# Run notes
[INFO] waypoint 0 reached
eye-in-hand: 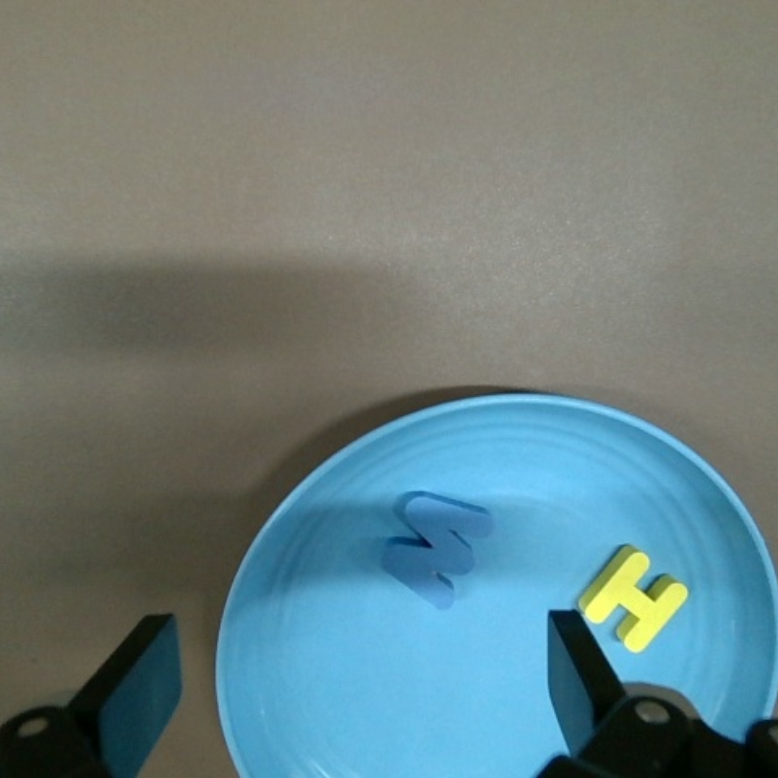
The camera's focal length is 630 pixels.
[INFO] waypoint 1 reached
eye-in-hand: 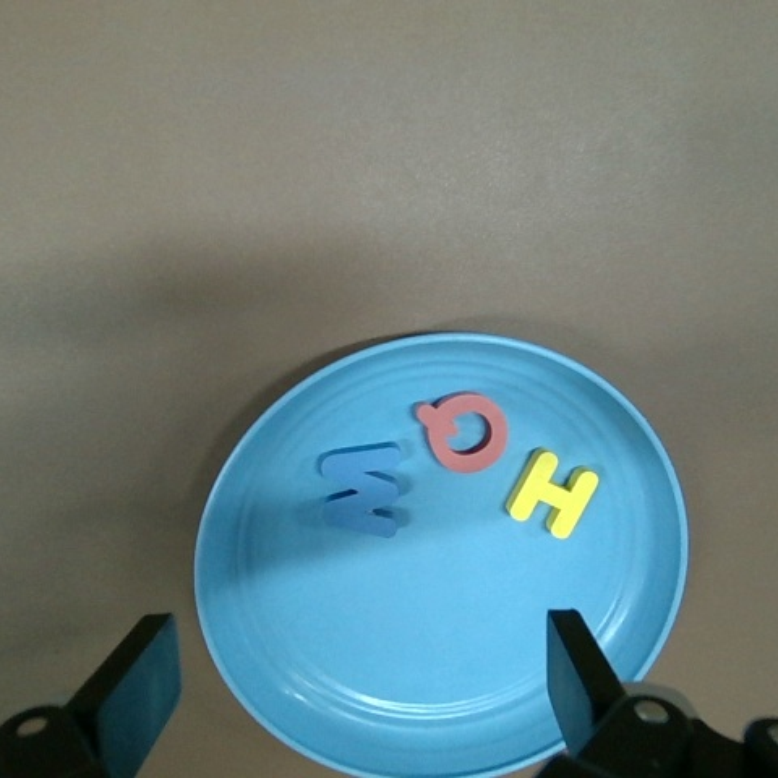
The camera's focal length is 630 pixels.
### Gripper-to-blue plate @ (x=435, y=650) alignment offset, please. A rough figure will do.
Right: 25 millimetres, down: 66 millimetres.

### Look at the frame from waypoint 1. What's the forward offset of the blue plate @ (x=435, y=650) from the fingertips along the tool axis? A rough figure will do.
103 millimetres.

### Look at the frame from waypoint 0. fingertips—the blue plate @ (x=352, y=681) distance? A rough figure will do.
82 millimetres.

